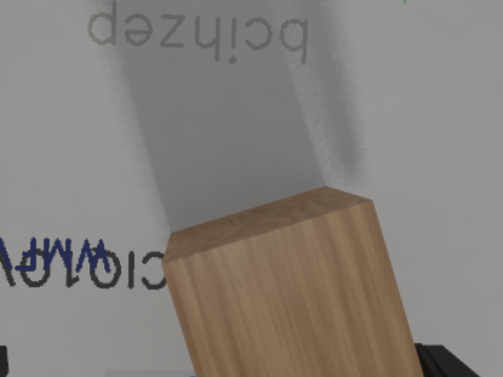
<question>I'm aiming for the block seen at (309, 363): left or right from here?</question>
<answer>Right.</answer>
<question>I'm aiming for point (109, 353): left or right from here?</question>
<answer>Left.</answer>
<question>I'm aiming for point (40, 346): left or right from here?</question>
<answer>Left.</answer>
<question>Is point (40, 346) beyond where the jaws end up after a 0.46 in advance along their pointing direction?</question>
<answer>Yes.</answer>
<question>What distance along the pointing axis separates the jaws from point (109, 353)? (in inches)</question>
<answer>0.9 in.</answer>
